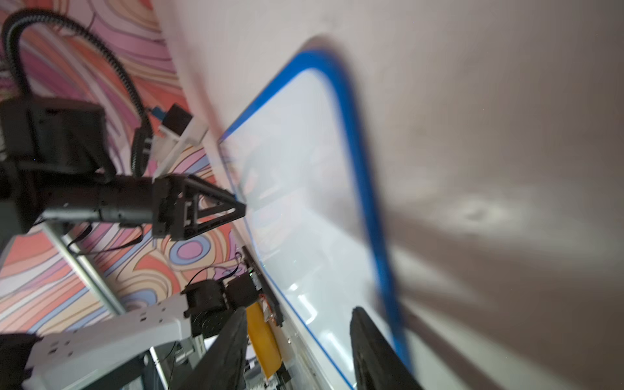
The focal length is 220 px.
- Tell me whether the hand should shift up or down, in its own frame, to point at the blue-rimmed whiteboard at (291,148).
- up
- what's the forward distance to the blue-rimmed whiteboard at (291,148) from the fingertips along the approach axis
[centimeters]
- 5.5 centimeters
